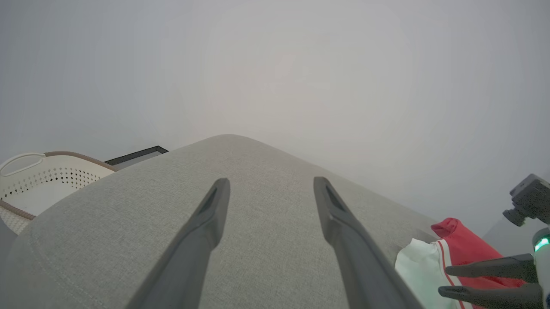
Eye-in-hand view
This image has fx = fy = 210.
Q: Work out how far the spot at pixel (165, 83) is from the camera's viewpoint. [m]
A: Depth: 0.849 m.
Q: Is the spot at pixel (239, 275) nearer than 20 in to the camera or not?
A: Yes.
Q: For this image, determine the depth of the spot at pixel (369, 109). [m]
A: Around 0.642 m.
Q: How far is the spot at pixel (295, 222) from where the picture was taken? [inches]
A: About 12.3 in from the camera.
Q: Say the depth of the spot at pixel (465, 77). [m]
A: 0.536 m or so.
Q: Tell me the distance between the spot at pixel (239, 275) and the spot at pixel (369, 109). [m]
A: The distance is about 0.584 m.
